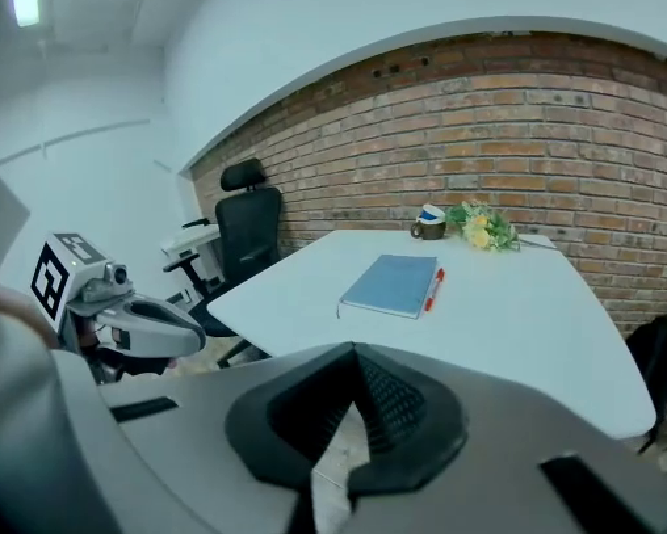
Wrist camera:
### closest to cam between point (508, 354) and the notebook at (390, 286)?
Pretty sure it's point (508, 354).

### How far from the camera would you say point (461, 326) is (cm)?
About 26.0 cm.

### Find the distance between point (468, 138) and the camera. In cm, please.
The depth is 51.1 cm.

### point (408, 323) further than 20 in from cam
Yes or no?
no

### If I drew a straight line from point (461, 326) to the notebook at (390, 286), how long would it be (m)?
Estimated: 0.159 m.

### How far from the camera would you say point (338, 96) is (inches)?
Depth: 27.8 in.

